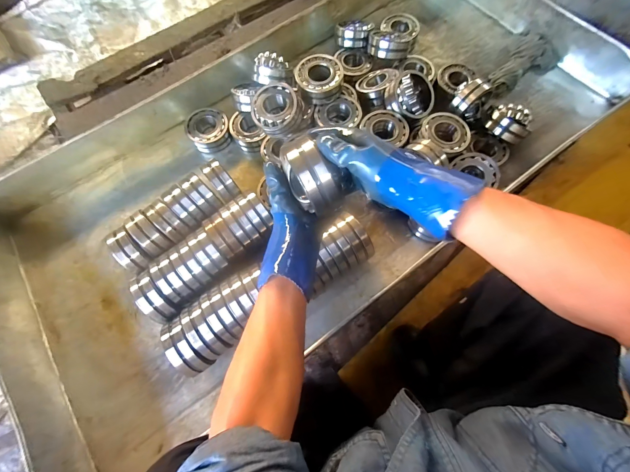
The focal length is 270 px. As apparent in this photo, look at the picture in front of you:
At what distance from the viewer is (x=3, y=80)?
3.391 ft

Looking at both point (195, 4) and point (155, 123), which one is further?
point (195, 4)

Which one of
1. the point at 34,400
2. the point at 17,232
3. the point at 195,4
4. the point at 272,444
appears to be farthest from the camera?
the point at 195,4

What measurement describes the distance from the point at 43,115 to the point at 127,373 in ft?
3.303

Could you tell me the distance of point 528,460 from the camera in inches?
8.49

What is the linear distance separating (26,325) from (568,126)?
1.447 metres

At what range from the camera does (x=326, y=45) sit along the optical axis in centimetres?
84.7

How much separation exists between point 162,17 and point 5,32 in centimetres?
63.7

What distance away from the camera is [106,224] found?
27.04 inches

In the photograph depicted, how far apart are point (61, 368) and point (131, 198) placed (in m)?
0.408

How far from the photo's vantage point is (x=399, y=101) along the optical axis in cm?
66.0

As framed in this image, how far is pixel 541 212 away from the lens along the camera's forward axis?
26.7cm

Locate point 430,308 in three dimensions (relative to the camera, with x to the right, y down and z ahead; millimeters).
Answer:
(308, 191, 718)

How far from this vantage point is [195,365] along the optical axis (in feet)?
1.643

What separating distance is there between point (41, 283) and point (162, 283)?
1.224ft

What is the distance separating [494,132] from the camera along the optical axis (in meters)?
0.688

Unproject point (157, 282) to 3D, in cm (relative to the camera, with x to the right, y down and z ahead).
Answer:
(-30.1, 8.9, 51.6)

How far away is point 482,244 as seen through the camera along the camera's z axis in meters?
0.303

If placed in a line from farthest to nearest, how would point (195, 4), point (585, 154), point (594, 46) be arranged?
point (195, 4) > point (585, 154) > point (594, 46)

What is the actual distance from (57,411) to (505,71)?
1.361 meters

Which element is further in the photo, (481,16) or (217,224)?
(481,16)

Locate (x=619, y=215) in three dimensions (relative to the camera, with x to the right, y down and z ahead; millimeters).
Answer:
(948, -65, 843)

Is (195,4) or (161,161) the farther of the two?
(195,4)
